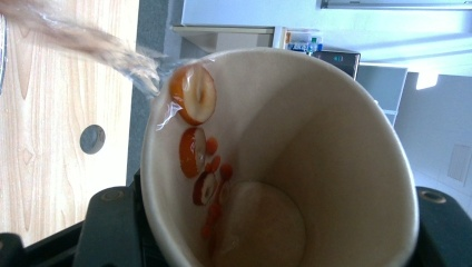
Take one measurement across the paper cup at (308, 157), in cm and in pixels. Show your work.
Real size ≈ 7.4 cm
Opposite edges: (143, 157), (405, 157)
Size in the image = 405 - 143 = 262 px
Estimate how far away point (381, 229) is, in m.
0.07
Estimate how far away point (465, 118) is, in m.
2.12
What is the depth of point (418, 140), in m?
2.29
